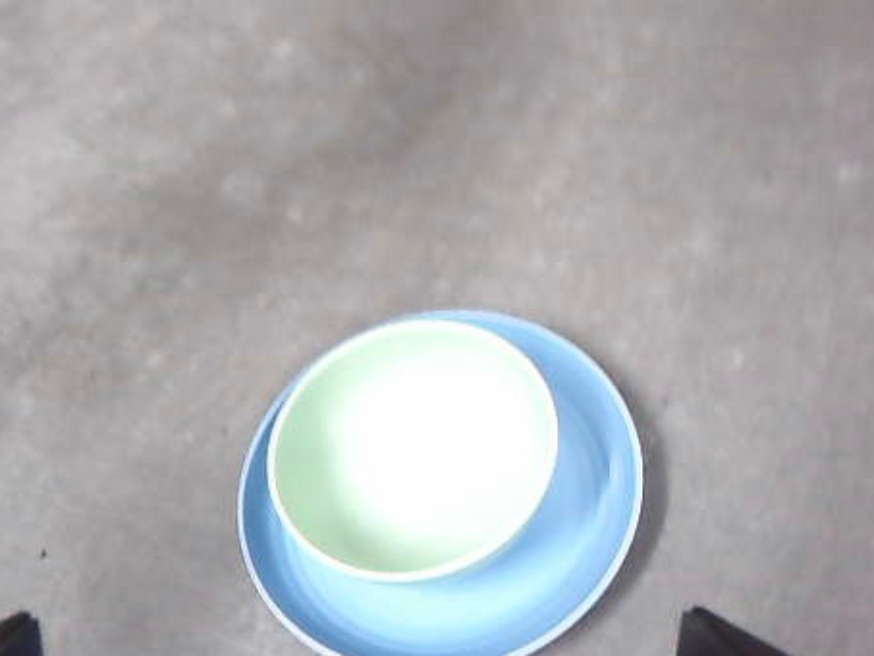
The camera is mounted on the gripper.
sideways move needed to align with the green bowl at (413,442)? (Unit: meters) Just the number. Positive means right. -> +0.029
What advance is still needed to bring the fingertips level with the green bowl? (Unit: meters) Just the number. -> 0.315
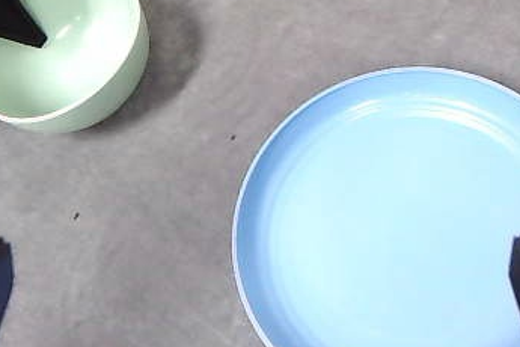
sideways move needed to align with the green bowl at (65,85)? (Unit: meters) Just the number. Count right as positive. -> -0.152
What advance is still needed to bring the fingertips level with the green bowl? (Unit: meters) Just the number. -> 0.392
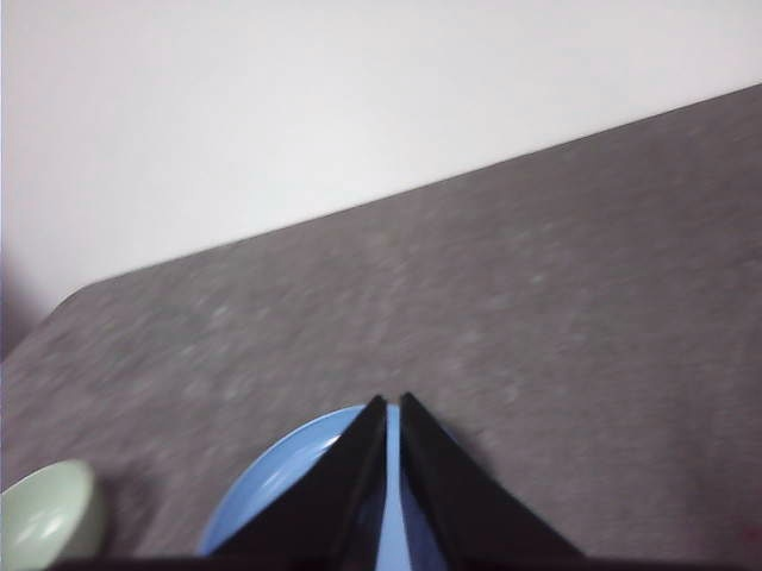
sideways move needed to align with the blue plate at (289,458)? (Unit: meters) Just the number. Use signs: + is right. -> -0.079
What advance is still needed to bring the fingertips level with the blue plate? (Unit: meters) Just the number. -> 0.239
